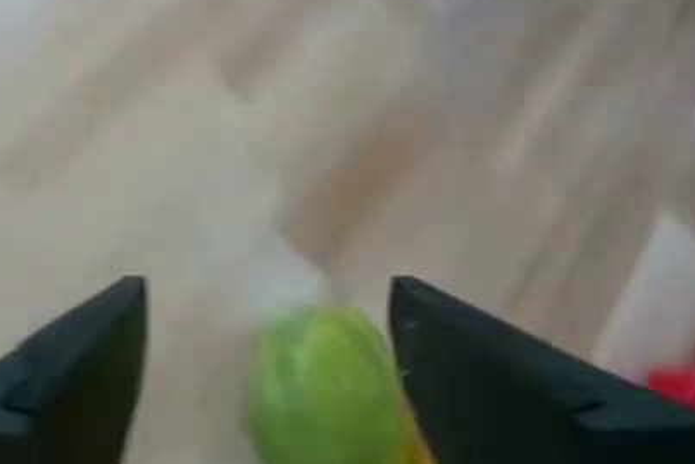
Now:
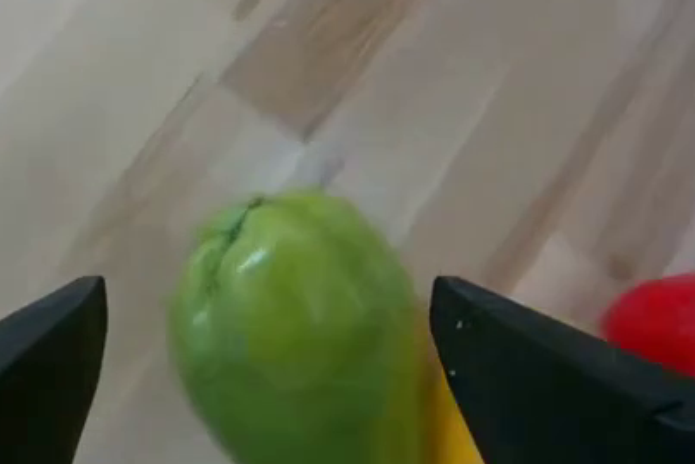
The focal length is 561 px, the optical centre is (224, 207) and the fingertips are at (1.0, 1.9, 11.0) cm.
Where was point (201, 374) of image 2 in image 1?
[266, 425]
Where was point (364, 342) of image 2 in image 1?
[378, 405]
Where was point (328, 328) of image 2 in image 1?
[355, 393]
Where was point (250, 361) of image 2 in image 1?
[305, 409]
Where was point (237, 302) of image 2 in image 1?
[296, 375]
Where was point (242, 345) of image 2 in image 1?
[299, 398]
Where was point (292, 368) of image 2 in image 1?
[333, 415]
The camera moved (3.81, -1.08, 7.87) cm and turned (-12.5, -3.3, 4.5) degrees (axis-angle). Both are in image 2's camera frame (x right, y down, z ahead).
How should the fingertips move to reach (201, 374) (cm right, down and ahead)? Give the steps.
In image 1: (266, 425)
Lens distortion: small
Without the rotation = (266, 425) rotated by (12.5, 3.3, -4.5) degrees = (307, 289)
Shift in x = 307 - 201 = 106 px
Pixels from centre = 307 - 224 = 83 px
Depth = (focal length · move right - pixels from centre · move ahead) / shift = (561 · 3.81 - 83 · 7.87) / 106 = (2137.41 - 653.21) / 106 = 1484.2 / 106 = 14.0 cm
Right of the camera = (x - centre x) · depth / focal length = (201 - 224) · 14.0 / 561 = -0.6 cm
Down from the camera = (y - centre y) · depth / focal length = (374 - 207) · 14.0 / 561 = 4.2 cm
From the fingertips = (right, down, depth) - fingertips = (-0.6, 4.2, 14.0) - (1.0, 1.9, 11.0) = (-1.6, 2.3, 3.0) cm
Would closing now pinch that exact spot? no
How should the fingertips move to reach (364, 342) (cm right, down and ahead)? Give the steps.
In image 1: (378, 405)
Lens distortion: small
Without the rotation = (378, 405) rotated by (12.5, 3.3, -4.5) degrees = (415, 264)
Shift in y = 264 - 342 = -78 px
Pixels from centre = 264 - 207 = 57 px
Depth = (focal length · move down - pixels from centre · move ahead) / shift = (561 · (-1.08) - 57 · 7.87) / (-78) = (-605.88 - 448.59) / (-78) = -1054.47 / (-78) = 13.5 cm
Right of the camera = (x - centre x) · depth / focal length = (364 - 224) · 13.5 / 561 = 3.4 cm
Down from the camera = (y - centre y) · depth / focal length = (342 - 207) · 13.5 / 561 = 3.2 cm
From the fingertips = (right, down, depth) - fingertips = (3.4, 3.2, 13.5) - (1.0, 1.9, 11.0) = (2.4, 1.3, 2.5) cm
Would closing now pinch that exact spot? no
